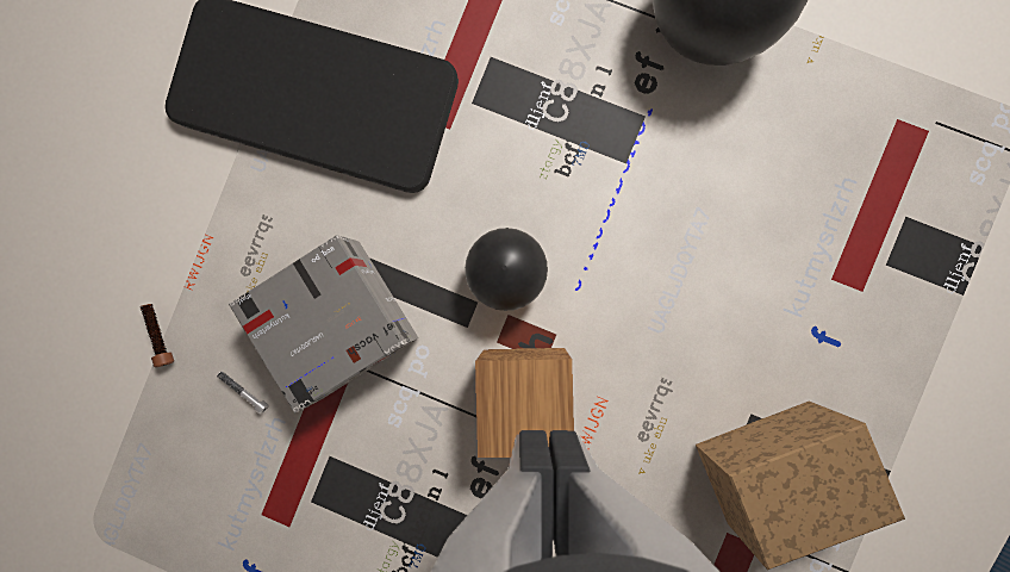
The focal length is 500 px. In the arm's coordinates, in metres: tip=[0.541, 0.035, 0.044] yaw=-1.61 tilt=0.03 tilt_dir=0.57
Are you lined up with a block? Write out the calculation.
Block: at (521, 396)
Spot straight below the gripper: (542, 423)
Error right in the picture: about -0.009 m
Error up in the picture: about 0.012 m
Picture right, in the arm's axes = (cos(yaw), sin(yaw)) = (cos(-1.61), sin(-1.61)) = (-0.039, -0.999)
Picture up, in the arm's axes = (-sin(yaw), cos(yaw)) = (0.999, -0.039)
Move = error right * picture right + error up * picture up = -0.009 * (-0.039, -0.999) + 0.012 * (0.999, -0.039) = (0.012, 0.009) m
Goal = tip + move = (0.541, 0.035) + (0.012, 0.009) = (0.553, 0.044) m
Length of the move = sqrt(0.012^2 + 0.009^2) = 0.015 m
Lined up (within 0.02 m)? 0.015 < 0.02, so yes
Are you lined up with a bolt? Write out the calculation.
Bolt: at (243, 392)
Spot straight below the gripper: (542, 423)
Error right in the picture: about -0.155 m
Error up in the picture: about 0.003 m
Picture right, in the arm's axes = (cos(yaw), sin(yaw)) = (cos(-1.61), sin(-1.61)) = (-0.039, -0.999)
Picture up, in the arm's axes = (-sin(yaw), cos(yaw)) = (0.999, -0.039)
Move = error right * picture right + error up * picture up = -0.155 * (-0.039, -0.999) + 0.003 * (0.999, -0.039) = (0.009, 0.155) m
Goal = tip + move = (0.541, 0.035) + (0.009, 0.155) = (0.550, 0.190) m
Length of the move = sqrt(0.009^2 + 0.155^2) = 0.155 m
Lined up (within 0.02 m)? 0.155 >= 0.02, so no
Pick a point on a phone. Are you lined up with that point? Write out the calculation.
Phone: at (312, 93)
Spot straight below the gripper: (542, 423)
Error right in the picture: about -0.118 m
Error up in the picture: about 0.158 m
Picture right, in the arm's axes = (cos(yaw), sin(yaw)) = (cos(-1.61), sin(-1.61)) = (-0.039, -0.999)
Picture up, in the arm's axes = (-sin(yaw), cos(yaw)) = (0.999, -0.039)
Move = error right * picture right + error up * picture up = -0.118 * (-0.039, -0.999) + 0.158 * (0.999, -0.039) = (0.162, 0.112) m
Goal = tip + move = (0.541, 0.035) + (0.162, 0.112) = (0.703, 0.147) m
Length of the move = sqrt(0.162^2 + 0.112^2) = 0.197 m
Lined up (within 0.02 m)? 0.197 >= 0.02, so no
